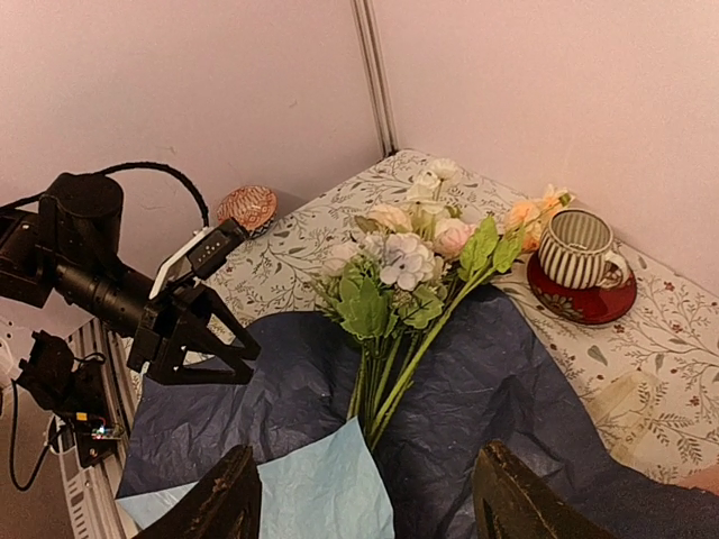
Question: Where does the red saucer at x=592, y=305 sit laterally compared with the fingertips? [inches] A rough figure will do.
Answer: 12 to the right

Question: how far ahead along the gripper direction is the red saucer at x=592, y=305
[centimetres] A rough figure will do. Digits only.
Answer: 30

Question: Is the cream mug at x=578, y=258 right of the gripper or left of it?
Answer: right

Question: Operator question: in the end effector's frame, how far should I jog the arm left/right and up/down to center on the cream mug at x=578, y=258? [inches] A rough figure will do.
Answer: 10 to the right, 3 down

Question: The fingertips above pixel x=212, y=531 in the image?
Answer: yes

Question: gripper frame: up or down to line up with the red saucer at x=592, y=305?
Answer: down

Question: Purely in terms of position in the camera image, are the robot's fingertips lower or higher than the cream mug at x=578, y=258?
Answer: lower

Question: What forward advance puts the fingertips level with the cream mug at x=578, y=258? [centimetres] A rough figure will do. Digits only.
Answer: 31

